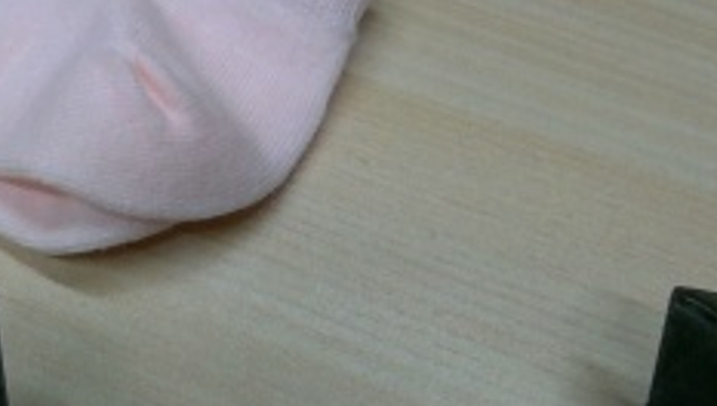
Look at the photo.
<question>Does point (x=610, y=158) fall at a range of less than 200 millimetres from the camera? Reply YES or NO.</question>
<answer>YES</answer>
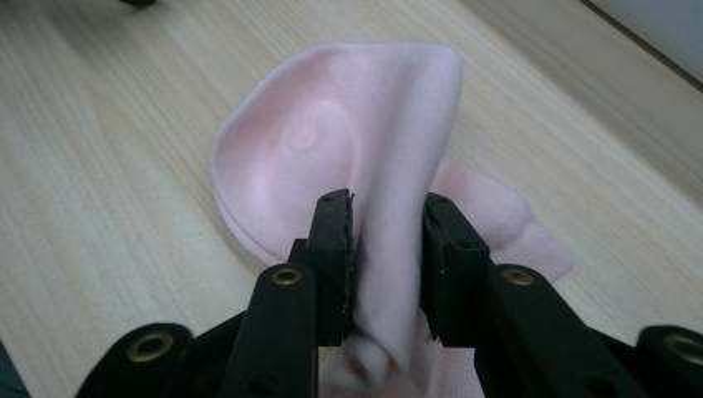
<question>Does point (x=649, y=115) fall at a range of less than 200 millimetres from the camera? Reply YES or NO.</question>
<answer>YES</answer>
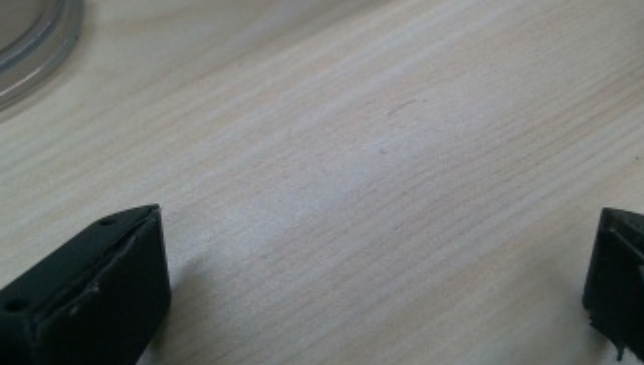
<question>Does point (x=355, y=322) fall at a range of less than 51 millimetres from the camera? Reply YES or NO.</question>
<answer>NO</answer>
